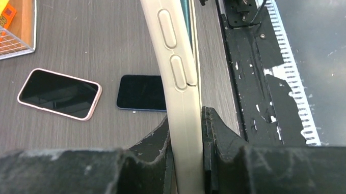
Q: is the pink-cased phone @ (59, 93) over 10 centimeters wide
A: no
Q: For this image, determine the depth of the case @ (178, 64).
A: It's about 8.1 centimeters away.
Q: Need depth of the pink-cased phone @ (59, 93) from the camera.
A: The pink-cased phone @ (59, 93) sits about 42.3 centimeters away.
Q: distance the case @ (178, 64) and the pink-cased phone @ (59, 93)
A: Around 43.1 centimeters.
